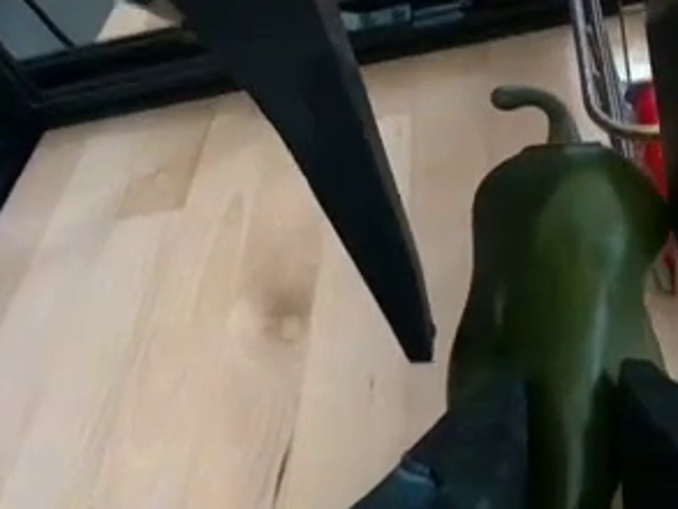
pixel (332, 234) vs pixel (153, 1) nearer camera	Pixel (153, 1)
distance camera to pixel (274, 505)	32 centimeters
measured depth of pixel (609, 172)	11 centimeters
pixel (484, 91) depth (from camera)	45 centimeters
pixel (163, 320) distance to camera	42 centimeters
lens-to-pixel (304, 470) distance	32 centimeters
